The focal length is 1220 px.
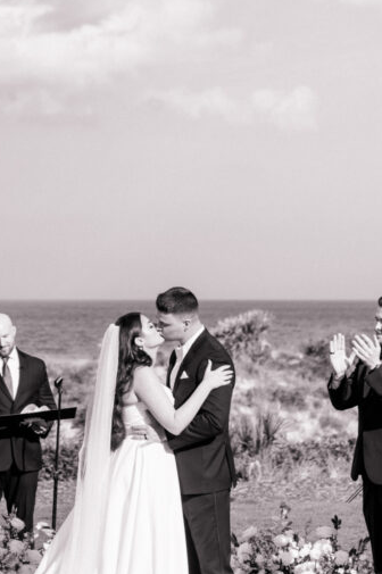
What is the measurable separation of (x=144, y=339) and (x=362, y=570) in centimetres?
263

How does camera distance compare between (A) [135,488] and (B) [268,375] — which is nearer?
(A) [135,488]

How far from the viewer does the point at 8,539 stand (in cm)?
975

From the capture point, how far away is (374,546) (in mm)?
8700

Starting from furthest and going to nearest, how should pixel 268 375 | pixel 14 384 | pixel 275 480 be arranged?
pixel 268 375
pixel 275 480
pixel 14 384

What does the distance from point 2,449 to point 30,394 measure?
0.59 metres

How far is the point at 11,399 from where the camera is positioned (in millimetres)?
10469

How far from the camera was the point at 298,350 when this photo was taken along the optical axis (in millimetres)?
42671

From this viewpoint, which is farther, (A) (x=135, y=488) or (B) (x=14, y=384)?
(B) (x=14, y=384)

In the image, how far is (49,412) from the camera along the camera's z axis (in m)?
9.93

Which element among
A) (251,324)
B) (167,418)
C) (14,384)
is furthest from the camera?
(251,324)

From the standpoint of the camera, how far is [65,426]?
22715mm

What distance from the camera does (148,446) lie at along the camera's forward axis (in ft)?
27.8

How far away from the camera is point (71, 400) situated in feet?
92.0

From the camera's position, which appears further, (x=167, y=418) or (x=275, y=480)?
(x=275, y=480)

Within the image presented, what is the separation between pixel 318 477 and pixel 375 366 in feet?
33.8

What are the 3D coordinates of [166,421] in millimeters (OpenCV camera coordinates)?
(-166, 903, 8279)

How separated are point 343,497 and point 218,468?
853 centimetres

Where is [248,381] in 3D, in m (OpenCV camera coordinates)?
(1.38, 2.28, 29.78)

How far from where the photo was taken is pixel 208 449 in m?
8.52

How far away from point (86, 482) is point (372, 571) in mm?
2473

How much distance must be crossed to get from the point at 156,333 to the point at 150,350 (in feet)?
0.85

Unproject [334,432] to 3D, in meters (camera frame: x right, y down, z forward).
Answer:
(2.62, 2.67, 22.76)
